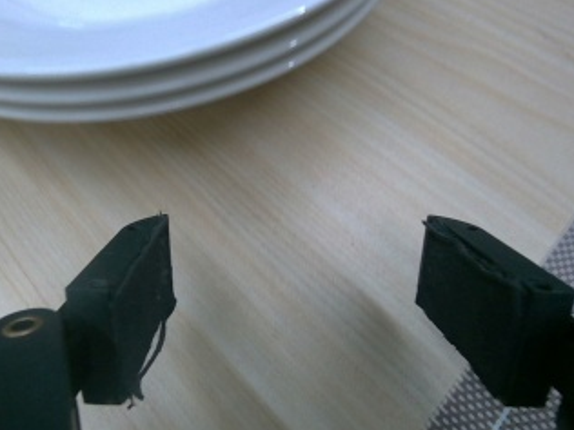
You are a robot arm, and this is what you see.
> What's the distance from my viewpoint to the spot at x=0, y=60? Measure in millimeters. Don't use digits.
Ninety-two millimetres.
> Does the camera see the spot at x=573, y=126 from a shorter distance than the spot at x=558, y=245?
No.
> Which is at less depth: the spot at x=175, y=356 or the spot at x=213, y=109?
The spot at x=175, y=356.
